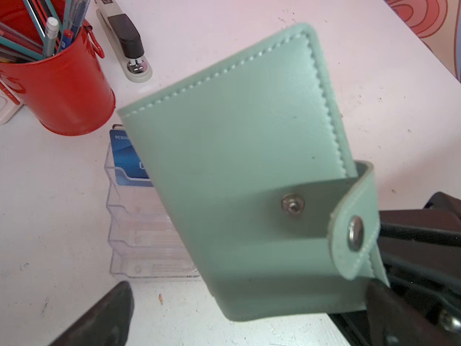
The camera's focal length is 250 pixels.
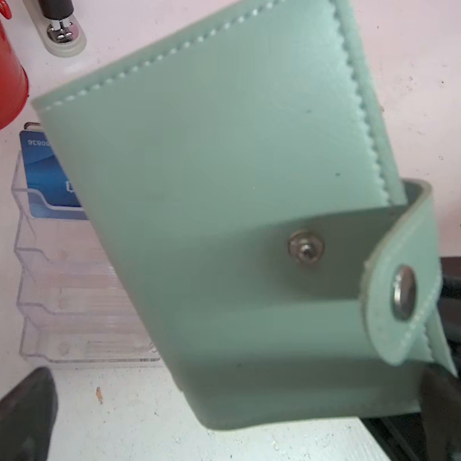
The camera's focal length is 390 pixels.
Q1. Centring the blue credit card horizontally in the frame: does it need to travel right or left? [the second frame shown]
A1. right

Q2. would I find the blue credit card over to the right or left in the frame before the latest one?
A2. left

